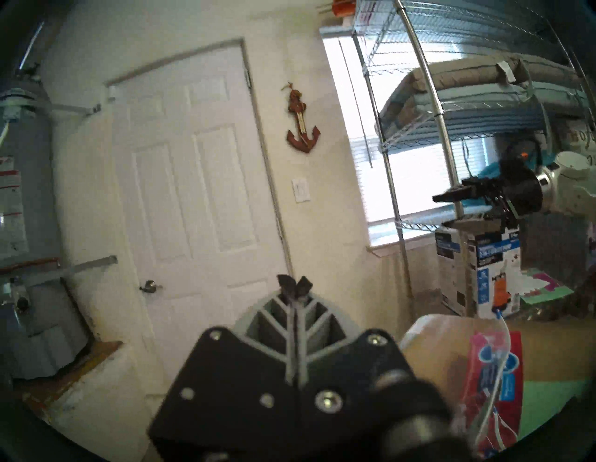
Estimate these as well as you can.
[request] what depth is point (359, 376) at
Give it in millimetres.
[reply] Somewhere near 60 mm.
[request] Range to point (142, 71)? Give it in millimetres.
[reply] Point (142, 71) sits about 1068 mm away.
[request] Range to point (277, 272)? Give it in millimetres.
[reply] About 1142 mm from the camera.
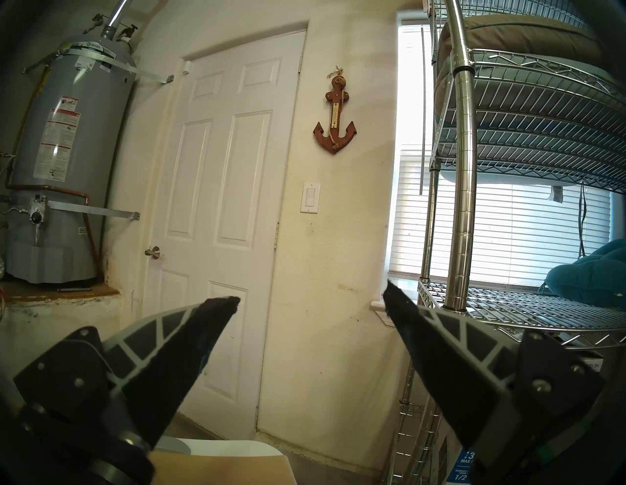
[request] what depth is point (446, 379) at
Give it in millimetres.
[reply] Somewhere near 70 mm.
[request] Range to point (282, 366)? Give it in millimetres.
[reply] Point (282, 366) sits about 876 mm away.
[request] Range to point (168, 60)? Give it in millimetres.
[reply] About 1326 mm from the camera.
